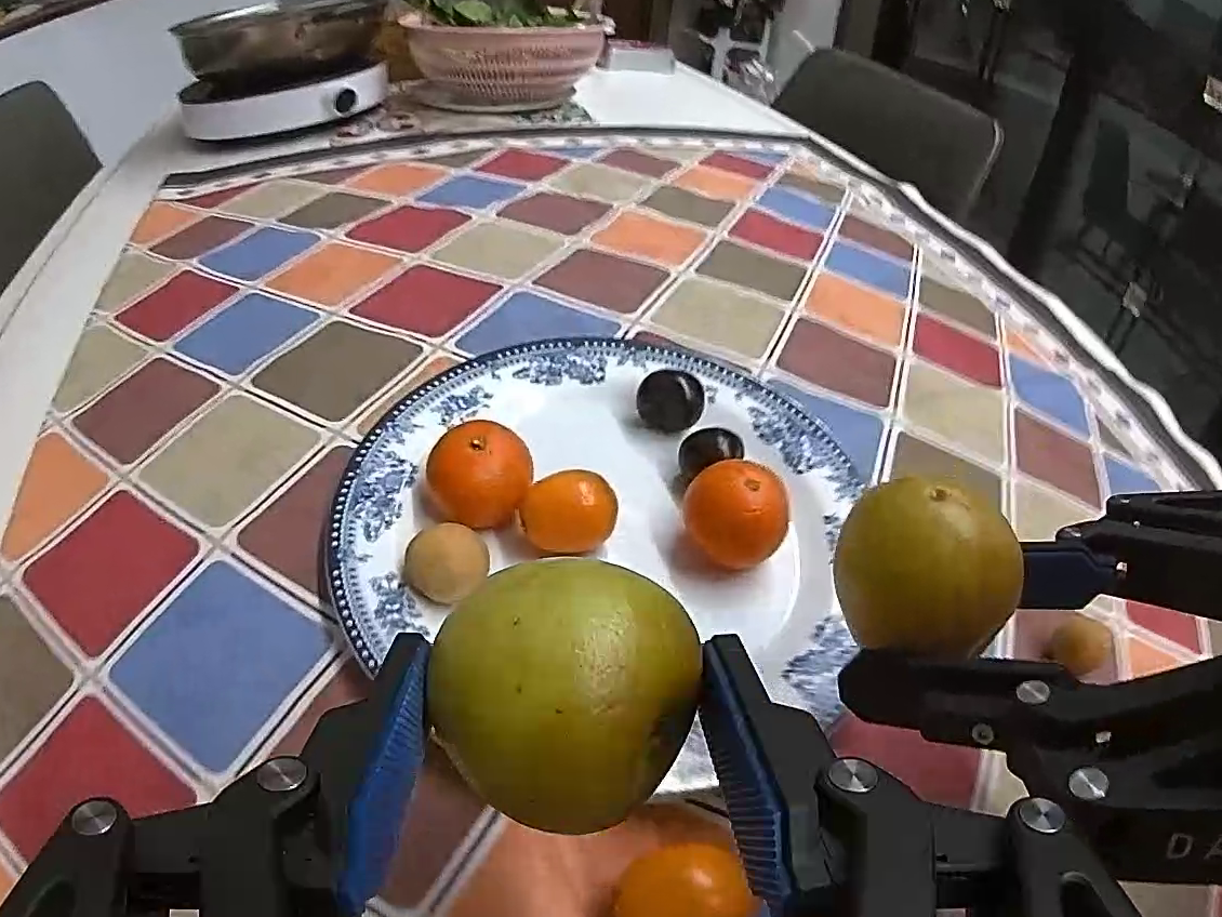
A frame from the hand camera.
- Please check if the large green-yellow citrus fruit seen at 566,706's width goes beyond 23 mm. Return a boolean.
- True
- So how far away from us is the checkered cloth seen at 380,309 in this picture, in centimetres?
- 36.2 cm.
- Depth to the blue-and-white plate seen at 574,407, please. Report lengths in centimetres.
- 30.3 cm.
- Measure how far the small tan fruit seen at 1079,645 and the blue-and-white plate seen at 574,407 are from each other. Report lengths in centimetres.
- 24.8 cm.
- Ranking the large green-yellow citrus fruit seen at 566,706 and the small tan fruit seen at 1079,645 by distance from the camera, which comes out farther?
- The small tan fruit.
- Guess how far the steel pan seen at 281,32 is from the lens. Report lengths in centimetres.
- 51.1 cm.
